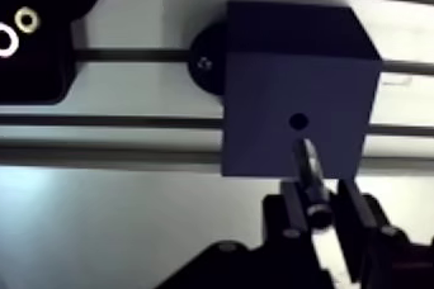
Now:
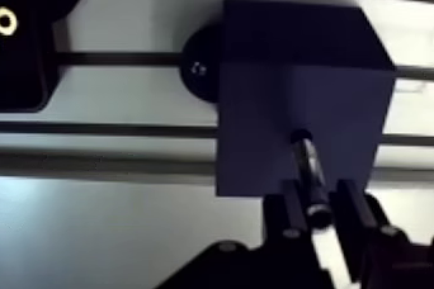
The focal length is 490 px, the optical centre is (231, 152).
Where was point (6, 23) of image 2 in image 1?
[28, 22]
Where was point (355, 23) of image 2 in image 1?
[346, 21]
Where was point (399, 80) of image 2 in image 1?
[385, 74]
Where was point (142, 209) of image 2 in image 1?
[151, 197]
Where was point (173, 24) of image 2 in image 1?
[181, 23]
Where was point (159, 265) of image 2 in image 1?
[166, 252]
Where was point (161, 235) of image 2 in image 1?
[169, 222]
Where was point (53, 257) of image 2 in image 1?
[65, 246]
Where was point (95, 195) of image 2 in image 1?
[107, 184]
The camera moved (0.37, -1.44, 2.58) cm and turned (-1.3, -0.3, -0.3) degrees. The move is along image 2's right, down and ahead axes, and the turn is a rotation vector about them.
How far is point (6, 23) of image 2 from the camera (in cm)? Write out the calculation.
Match in image 1: (28, 22)
Lens distortion: too large to triangulate
Estimated depth: about 24.5 cm
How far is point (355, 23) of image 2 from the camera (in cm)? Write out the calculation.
Match in image 1: (346, 21)
Lens distortion: too large to triangulate
Estimated depth: about 22.9 cm
